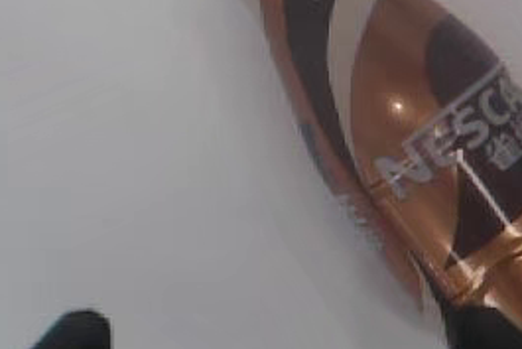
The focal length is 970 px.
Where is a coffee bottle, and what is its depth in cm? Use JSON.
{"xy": [432, 146], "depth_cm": 23.8}
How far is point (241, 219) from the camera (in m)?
0.296
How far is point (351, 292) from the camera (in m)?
0.297
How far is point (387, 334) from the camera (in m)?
0.297
